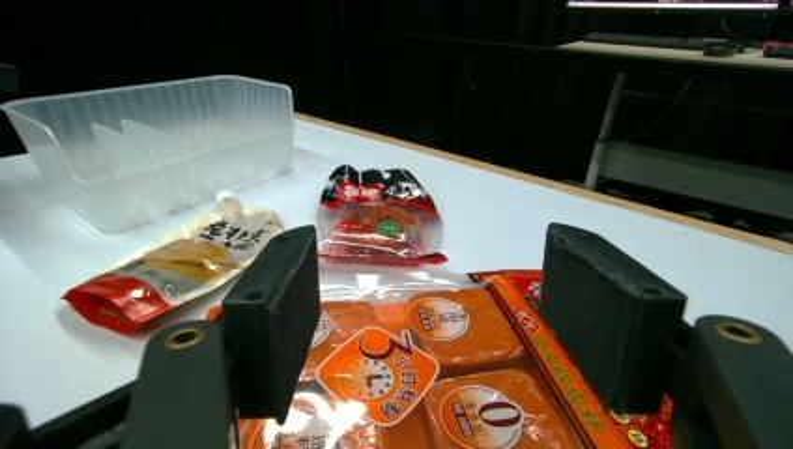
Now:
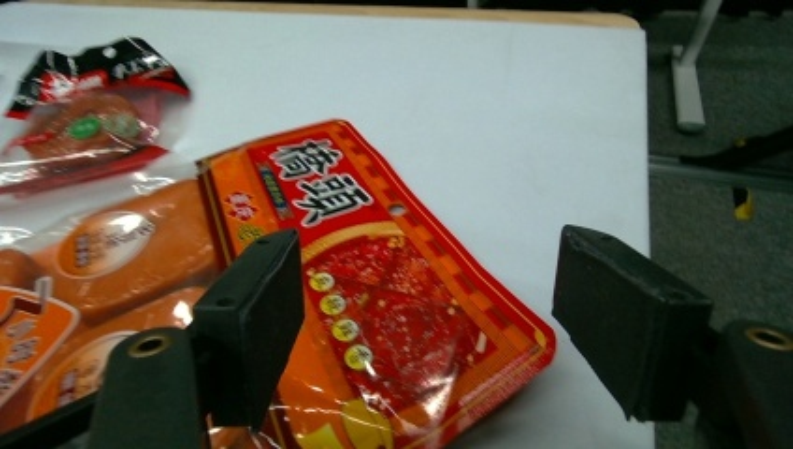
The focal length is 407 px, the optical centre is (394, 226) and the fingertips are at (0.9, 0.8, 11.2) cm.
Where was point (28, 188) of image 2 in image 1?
[337, 257]
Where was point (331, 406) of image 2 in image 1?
out of view
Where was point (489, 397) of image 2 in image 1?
out of view
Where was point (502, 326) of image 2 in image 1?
out of view
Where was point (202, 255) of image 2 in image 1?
[512, 347]
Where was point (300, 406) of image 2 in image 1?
out of view
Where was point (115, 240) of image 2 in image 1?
[444, 318]
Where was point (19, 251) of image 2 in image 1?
[374, 305]
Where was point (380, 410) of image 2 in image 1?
out of view
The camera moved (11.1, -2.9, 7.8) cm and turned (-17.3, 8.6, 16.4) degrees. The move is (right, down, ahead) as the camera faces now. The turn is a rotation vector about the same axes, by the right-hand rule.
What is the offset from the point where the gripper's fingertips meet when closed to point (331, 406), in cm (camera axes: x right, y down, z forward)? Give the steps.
Match in image 1: out of view, so can't triangulate
Depth by eye ≈ 12.0 cm
Right of the camera = (x - centre x) · depth / focal length = (331 - 394) · 12.0 / 407 = -1.9 cm
Down from the camera = (y - centre y) · depth / focal length = (406 - 226) · 12.0 / 407 = 5.3 cm
Offset = (right, down, depth) - fingertips = (-1.9, 5.3, 12.0) - (0.9, 0.8, 11.2) = (-2.8, 4.5, 0.8) cm
Between the fingers? no
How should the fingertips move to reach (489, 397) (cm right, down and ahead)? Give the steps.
Match in image 1: out of view, so can't triangulate
Depth by eye ≈ 12.1 cm
Right of the camera = (x - centre x) · depth / focal length = (489 - 394) · 12.1 / 407 = 2.8 cm
Down from the camera = (y - centre y) · depth / focal length = (397 - 226) · 12.1 / 407 = 5.1 cm
Offset = (right, down, depth) - fingertips = (2.8, 5.1, 12.1) - (0.9, 0.8, 11.2) = (1.9, 4.3, 0.9) cm
Between the fingers? no
